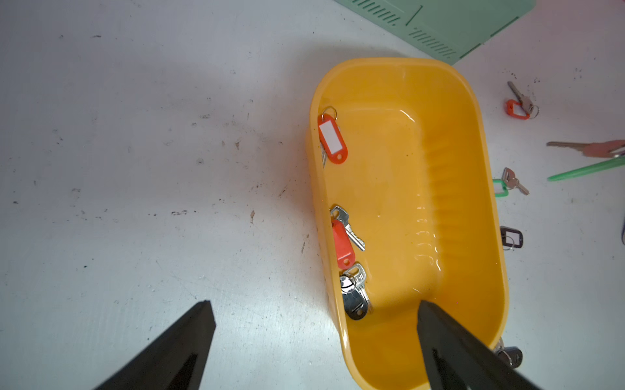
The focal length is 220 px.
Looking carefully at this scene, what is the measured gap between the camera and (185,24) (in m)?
0.195

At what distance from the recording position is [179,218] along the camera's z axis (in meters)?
0.185

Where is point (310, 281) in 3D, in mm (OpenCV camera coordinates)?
(-3, 82, 212)

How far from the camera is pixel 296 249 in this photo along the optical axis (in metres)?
0.210

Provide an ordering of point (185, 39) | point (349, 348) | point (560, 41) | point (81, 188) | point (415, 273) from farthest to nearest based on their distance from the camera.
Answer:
point (560, 41) → point (415, 273) → point (185, 39) → point (81, 188) → point (349, 348)

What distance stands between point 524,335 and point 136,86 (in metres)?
0.512

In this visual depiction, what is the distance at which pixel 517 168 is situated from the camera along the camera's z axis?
11.85 inches

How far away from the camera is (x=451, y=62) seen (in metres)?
0.267

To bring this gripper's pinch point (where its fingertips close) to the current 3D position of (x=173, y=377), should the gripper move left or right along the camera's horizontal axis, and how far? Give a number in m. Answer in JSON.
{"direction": "left", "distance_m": 0.046}

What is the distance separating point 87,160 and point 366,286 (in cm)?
26.4

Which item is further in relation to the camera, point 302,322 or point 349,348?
point 302,322

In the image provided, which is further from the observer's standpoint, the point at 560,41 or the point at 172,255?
the point at 560,41

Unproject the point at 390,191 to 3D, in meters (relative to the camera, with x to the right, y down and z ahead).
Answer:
(0.085, 0.000, 0.241)

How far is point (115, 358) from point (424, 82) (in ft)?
1.110

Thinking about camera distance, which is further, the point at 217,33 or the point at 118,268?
the point at 217,33

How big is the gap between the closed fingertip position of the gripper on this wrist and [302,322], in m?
0.132

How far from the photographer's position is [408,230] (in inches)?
9.63

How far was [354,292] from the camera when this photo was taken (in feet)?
0.723

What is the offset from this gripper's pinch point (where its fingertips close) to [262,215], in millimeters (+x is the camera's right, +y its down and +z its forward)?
(-47, -30, 108)

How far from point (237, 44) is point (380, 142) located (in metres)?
0.169

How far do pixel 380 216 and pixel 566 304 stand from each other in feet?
1.079

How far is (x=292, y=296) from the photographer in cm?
20.7

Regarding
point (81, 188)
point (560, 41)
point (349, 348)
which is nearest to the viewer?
point (349, 348)

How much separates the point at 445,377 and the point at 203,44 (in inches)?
10.51

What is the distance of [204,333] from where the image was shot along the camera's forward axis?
0.292 ft

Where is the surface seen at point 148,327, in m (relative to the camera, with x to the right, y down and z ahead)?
(-0.132, 0.102, 0.175)

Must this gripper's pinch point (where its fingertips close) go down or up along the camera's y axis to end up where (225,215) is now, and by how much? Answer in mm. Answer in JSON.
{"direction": "up", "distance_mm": 30}
